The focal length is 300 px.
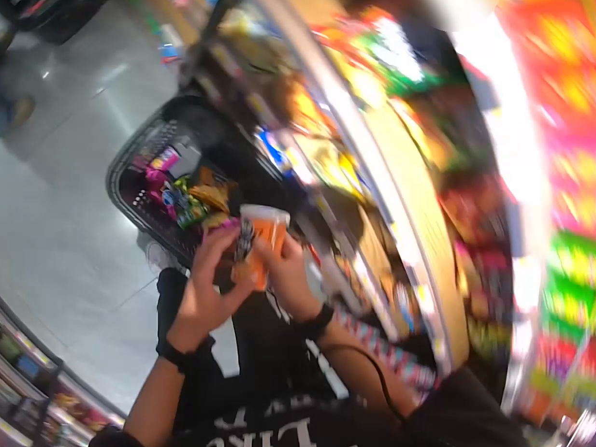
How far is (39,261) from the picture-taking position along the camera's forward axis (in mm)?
1031

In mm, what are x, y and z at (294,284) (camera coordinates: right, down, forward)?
(-4, 84, 403)

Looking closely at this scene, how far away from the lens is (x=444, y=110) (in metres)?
0.409

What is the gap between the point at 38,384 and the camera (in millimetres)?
768

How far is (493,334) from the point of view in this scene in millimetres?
657

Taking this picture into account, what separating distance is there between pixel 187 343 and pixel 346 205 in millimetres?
572

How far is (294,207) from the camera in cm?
103.1

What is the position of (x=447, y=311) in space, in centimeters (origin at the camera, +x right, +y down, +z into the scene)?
(39.0, 22.0, 67.2)

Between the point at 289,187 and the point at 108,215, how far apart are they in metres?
0.755

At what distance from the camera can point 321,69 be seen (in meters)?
0.415

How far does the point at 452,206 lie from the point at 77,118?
1329mm

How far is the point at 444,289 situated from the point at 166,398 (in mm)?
628

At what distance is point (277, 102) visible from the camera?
25.24 inches

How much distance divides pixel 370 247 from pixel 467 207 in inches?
14.70

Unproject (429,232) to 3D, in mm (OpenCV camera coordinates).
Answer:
(278, 18, 582)

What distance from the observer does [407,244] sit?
0.571 meters

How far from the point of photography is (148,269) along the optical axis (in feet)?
3.633
